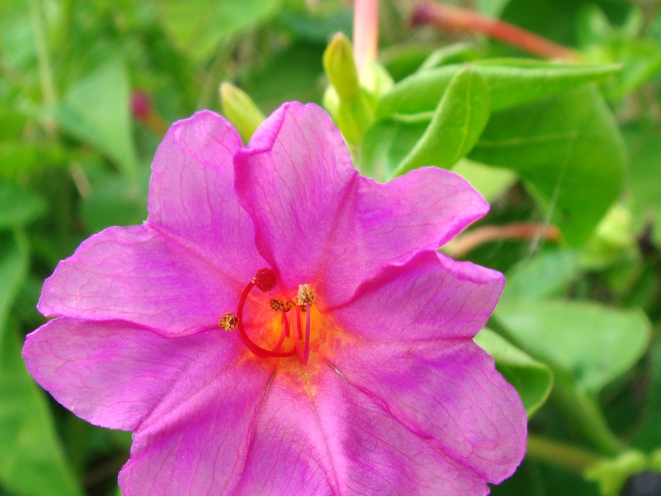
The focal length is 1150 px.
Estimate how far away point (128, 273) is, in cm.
9.0
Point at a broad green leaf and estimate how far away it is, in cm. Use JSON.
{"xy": [497, 79], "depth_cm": 9.6}
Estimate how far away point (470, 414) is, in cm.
8.8
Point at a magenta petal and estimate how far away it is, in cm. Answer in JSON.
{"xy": [339, 206], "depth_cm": 9.0}
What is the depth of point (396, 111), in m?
0.10
